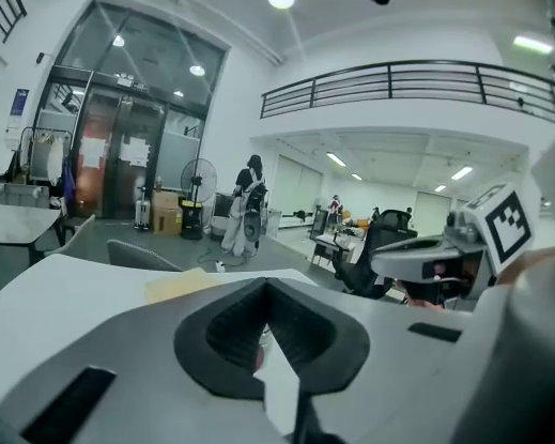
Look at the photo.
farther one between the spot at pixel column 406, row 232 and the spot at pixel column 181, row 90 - the spot at pixel column 181, row 90
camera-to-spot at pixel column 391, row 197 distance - 13.9 ft
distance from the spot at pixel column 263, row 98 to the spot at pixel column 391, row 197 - 14.8 ft
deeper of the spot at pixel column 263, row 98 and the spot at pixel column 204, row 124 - the spot at pixel column 263, row 98
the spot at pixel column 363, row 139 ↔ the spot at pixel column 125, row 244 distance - 11.9 ft
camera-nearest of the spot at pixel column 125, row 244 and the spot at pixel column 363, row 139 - the spot at pixel column 125, row 244
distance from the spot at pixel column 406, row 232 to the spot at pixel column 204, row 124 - 12.8 ft
